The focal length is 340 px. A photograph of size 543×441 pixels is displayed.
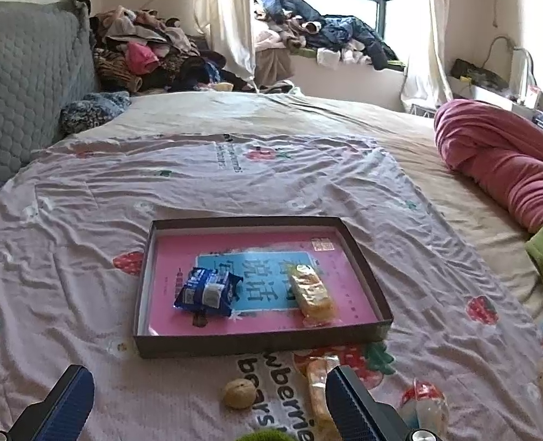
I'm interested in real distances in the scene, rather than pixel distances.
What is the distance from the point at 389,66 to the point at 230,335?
9.969ft

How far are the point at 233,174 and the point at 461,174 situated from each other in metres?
0.715

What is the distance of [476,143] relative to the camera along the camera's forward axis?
2.747 feet

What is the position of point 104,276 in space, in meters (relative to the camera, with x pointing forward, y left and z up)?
(0.425, 0.230, -0.073)

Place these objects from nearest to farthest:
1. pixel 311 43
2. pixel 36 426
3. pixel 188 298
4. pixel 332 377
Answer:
pixel 36 426, pixel 332 377, pixel 188 298, pixel 311 43

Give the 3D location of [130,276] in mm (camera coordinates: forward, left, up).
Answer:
(434, 193, -75)

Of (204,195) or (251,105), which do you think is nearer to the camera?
(204,195)

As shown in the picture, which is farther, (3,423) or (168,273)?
(168,273)

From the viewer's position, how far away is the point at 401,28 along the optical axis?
2776mm

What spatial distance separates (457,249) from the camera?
573 mm

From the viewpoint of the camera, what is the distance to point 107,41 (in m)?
1.552

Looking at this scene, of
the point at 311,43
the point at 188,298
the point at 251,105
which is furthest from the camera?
the point at 311,43

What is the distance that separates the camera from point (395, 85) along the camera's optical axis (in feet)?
9.230

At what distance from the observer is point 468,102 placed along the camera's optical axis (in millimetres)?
873

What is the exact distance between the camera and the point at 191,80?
1.777 meters

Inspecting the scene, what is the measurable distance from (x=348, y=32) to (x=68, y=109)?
2.399 m

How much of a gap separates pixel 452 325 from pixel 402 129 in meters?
1.081

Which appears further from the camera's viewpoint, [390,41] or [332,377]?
[390,41]

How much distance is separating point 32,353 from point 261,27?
2.730 meters

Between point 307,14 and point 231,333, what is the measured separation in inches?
121.56

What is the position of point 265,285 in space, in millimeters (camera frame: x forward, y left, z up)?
(444, 8, -85)

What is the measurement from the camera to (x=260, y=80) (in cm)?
251.2

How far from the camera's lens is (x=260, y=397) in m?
0.311
